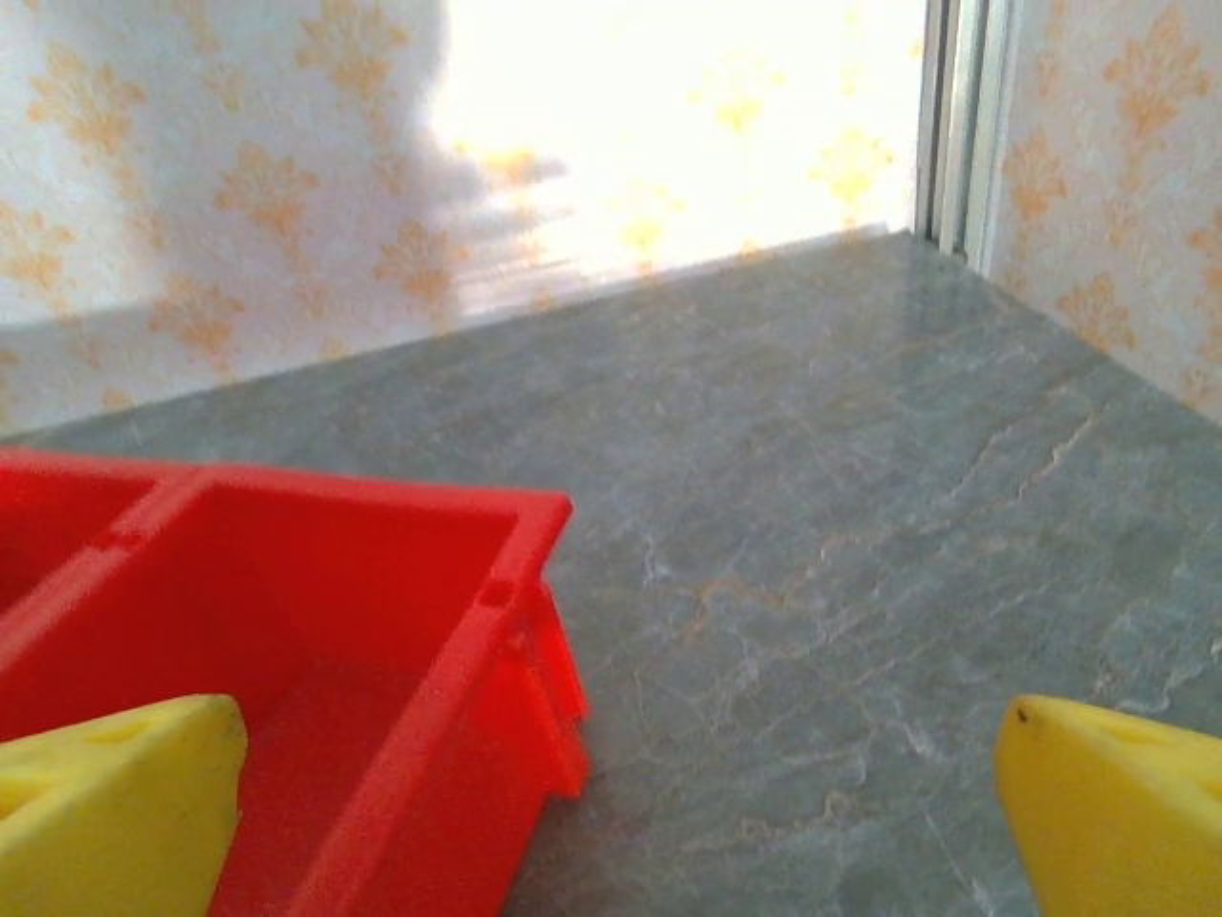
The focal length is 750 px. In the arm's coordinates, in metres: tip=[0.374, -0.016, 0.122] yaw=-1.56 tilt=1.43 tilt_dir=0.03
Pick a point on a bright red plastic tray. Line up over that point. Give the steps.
Bright red plastic tray: pixel (375, 619)
Where the gripper would land: below the picture
Gap right in the picture ~ -0.086 m
Gap up in the picture ~ 0.098 m
Picture right, in the arm's axes = (cos(yaw), sin(yaw)) = (cos(-1.56), sin(-1.56)) = (0.011, -1.000)
Picture up, in the arm's axes = (-sin(yaw), cos(yaw)) = (1.000, 0.011)
Move = gap right * picture right + gap up * picture up = -0.086 * (0.011, -1.000) + 0.098 * (1.000, 0.011) = (0.097, 0.087) m
Goal = tip + move = (0.374, -0.016) + (0.097, 0.087) = (0.471, 0.071) m
Distance to move = sqrt(0.097**2 + 0.087**2) = 0.130 m
Already lined up (within 0.02 m)? 0.130 >= 0.02, so no
